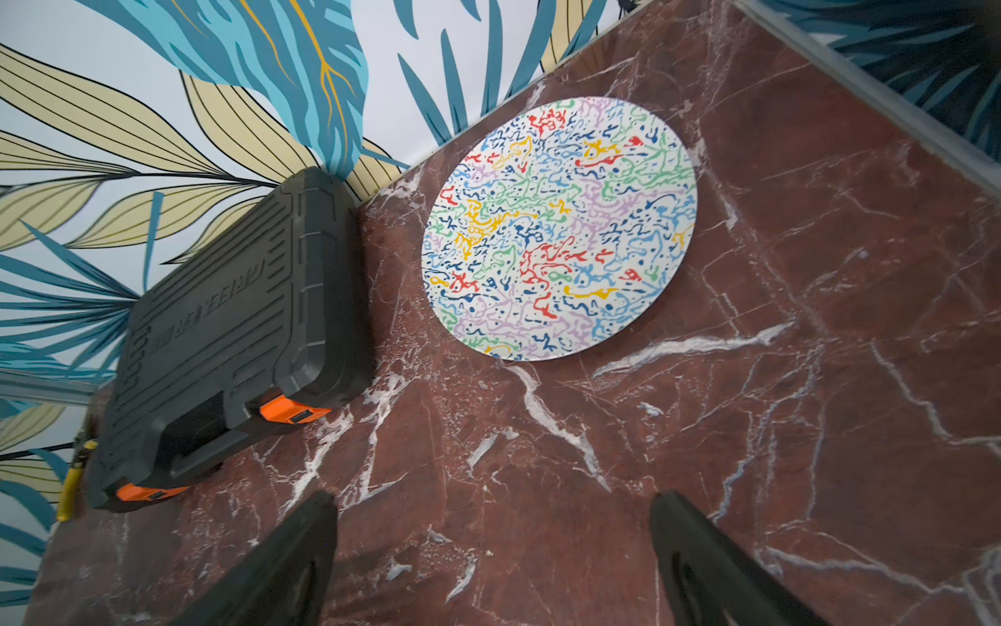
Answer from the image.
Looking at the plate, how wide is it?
9.9 inches
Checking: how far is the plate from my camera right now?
12.8 inches
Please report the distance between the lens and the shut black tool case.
14.5 inches
